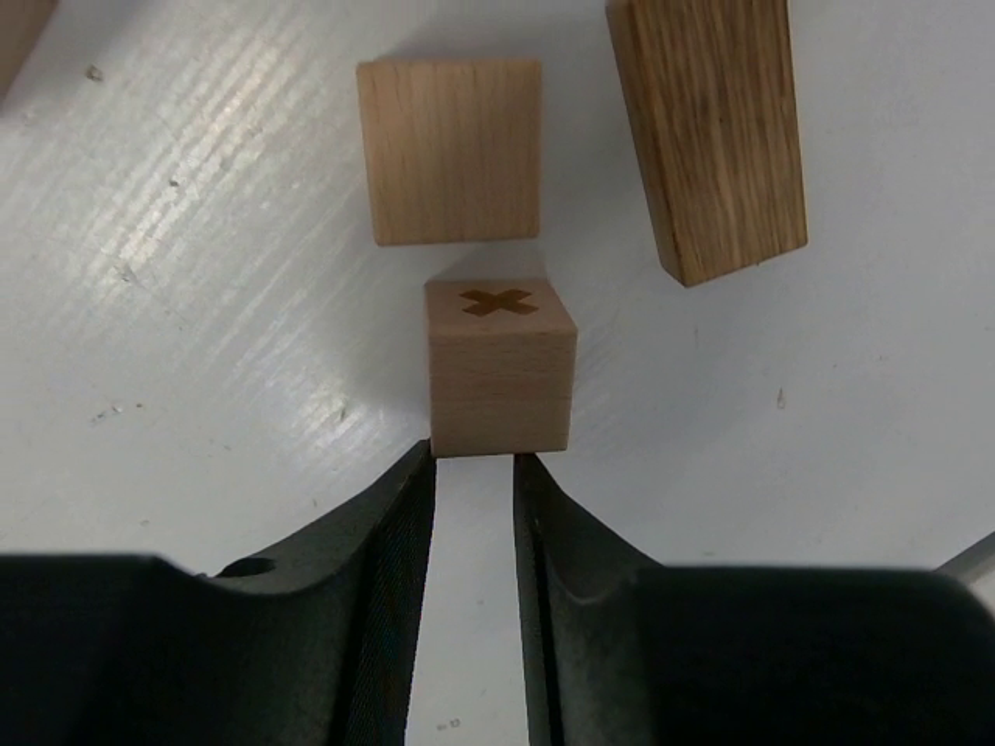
Prompt: width check, the marked cube at pixel [501, 366] vs 0.05 m: is it wider
Response: no

Prompt: So how far away from us is the darker block in this picture?
Response: 0.120 m

Prompt: Which is closer: the plain cube at pixel [451, 153], the marked cube at pixel [501, 366]?
Response: the plain cube

